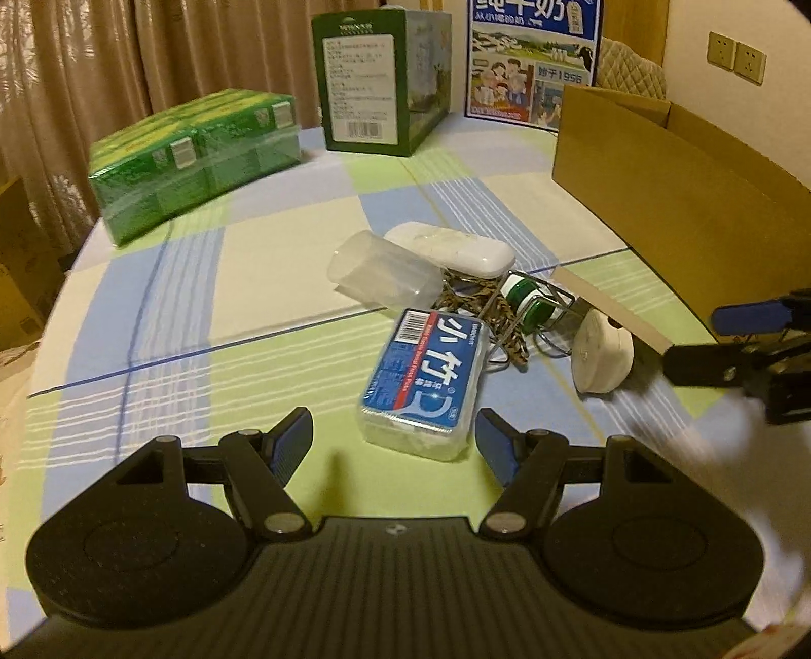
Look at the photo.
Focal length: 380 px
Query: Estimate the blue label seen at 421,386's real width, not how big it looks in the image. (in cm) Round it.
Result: 5 centimeters
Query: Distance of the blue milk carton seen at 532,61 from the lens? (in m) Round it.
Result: 0.49 meters
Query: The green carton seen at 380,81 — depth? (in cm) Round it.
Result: 40 centimeters
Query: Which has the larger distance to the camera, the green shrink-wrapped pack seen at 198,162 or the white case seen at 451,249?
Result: the green shrink-wrapped pack
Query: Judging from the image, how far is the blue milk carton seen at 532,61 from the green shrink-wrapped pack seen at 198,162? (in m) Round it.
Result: 0.53 meters
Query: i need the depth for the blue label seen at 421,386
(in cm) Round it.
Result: 19 centimeters
